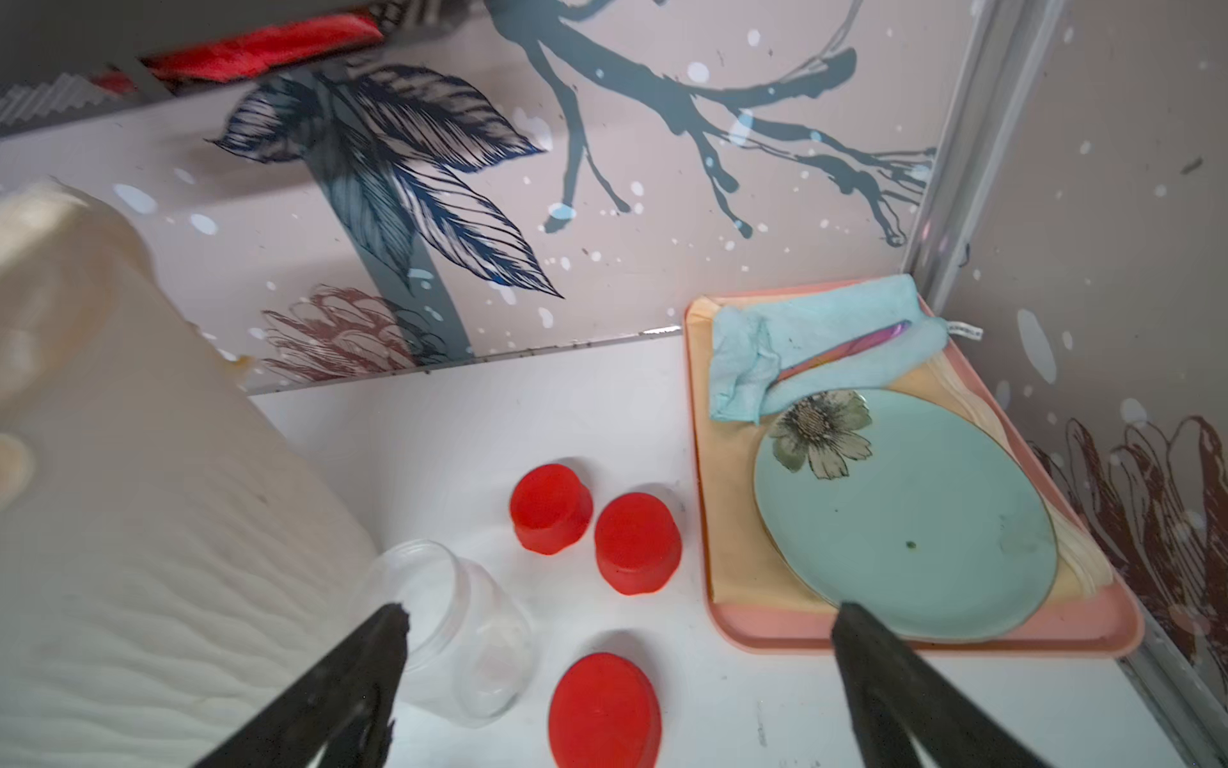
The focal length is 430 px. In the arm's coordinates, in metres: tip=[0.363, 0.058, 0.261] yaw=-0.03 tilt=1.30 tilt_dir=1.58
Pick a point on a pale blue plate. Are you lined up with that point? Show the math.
Pale blue plate: at (918, 519)
Going straight down, the gripper lands: below the picture
Offset right in the picture ≈ 0.197 m
Offset up in the picture ≈ 0.140 m
Picture right, in the arm's axes = (cos(yaw), sin(yaw)) = (cos(-0.03), sin(-0.03)) = (1.000, -0.030)
Picture up, in the arm's axes = (-sin(yaw), cos(yaw)) = (0.030, 1.000)
Move = offset right × picture right + offset up × picture up = 0.197 × (1.000, -0.030) + 0.140 × (0.030, 1.000) = (0.201, 0.134) m
Target = tip + move = (0.363, 0.058) + (0.201, 0.134) = (0.564, 0.192) m
Length of the move = √(0.201² + 0.134²) = 0.242 m
Lined up (within 0.02 m)? 0.242 ≥ 0.02, so no
